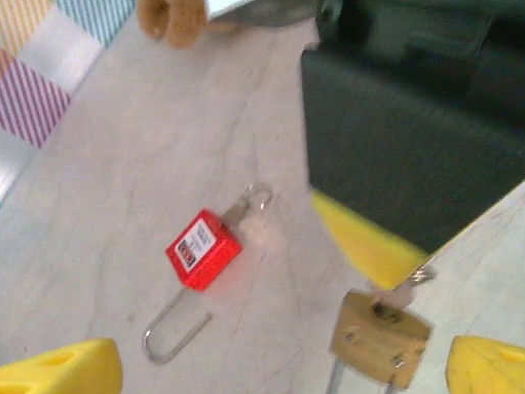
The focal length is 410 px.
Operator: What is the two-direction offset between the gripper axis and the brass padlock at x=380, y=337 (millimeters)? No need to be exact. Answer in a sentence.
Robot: The in-plane displacement from the gripper axis to the brass padlock at x=380, y=337 amounts to 31 mm right and 21 mm down.
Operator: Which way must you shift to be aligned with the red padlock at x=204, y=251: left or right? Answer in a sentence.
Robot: Relative to the end effector, the red padlock at x=204, y=251 falls on the left.
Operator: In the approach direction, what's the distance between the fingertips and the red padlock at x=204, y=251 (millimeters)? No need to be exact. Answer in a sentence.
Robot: The gripper's remaining advance to be level with the red padlock at x=204, y=251 is 167 mm.
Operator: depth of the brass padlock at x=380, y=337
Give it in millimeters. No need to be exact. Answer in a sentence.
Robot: The camera's distance to the brass padlock at x=380, y=337 comes out to 128 mm.
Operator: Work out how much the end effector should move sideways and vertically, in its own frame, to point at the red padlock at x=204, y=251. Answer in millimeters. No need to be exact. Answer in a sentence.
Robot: Aligning the claw with the red padlock at x=204, y=251 in gripper coordinates takes 52 mm left and 75 mm down.
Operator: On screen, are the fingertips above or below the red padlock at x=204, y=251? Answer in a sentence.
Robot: The fingertips appear below the red padlock at x=204, y=251 in the image.
